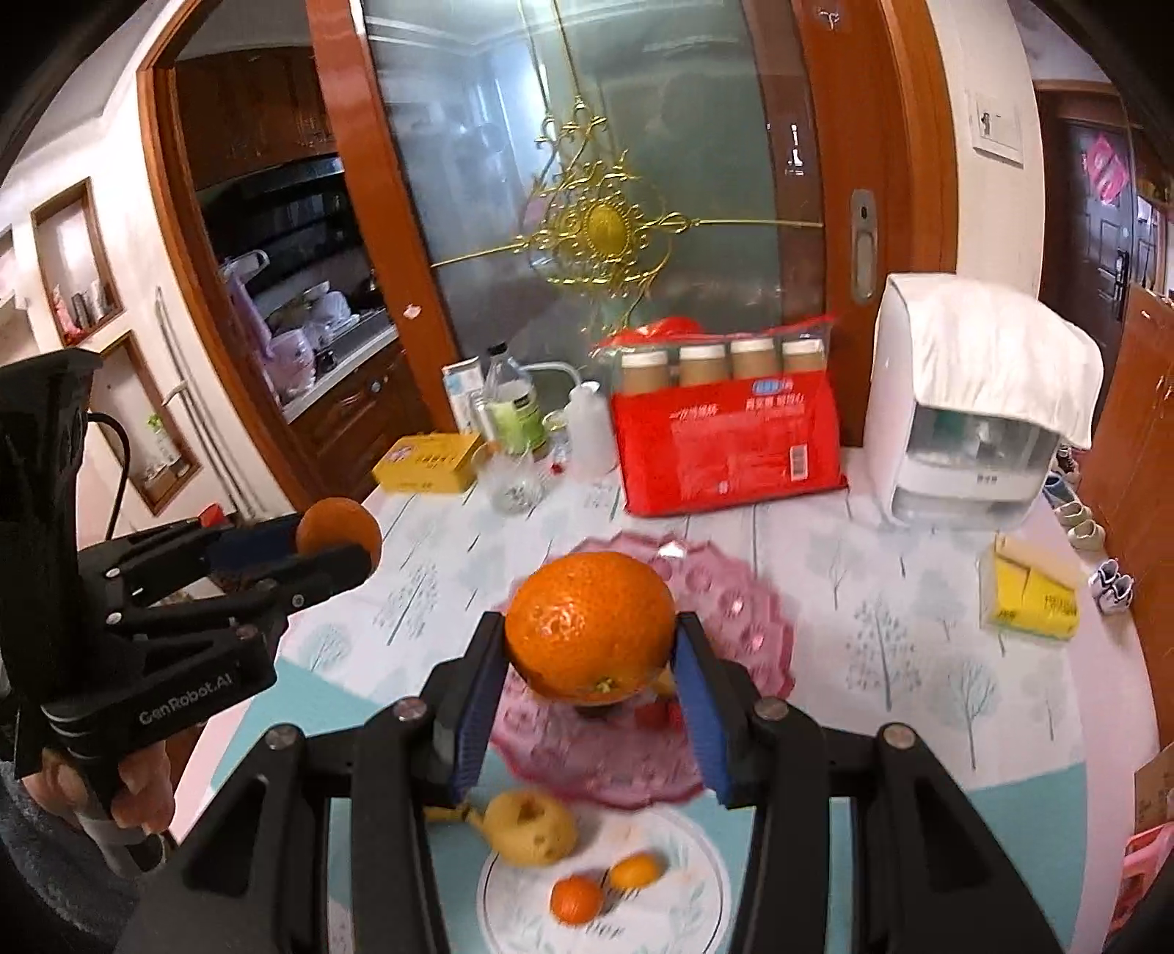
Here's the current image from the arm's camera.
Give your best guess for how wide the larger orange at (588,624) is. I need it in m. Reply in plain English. The span of the larger orange at (588,624) from edge to edge is 0.042 m.
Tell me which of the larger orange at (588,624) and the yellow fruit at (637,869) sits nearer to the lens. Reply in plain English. Out of the larger orange at (588,624) and the yellow fruit at (637,869), closest to the camera is the larger orange.
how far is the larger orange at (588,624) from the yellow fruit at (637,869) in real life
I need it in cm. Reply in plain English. Going straight from the yellow fruit at (637,869) to the larger orange at (588,624) covers 28.9 cm.
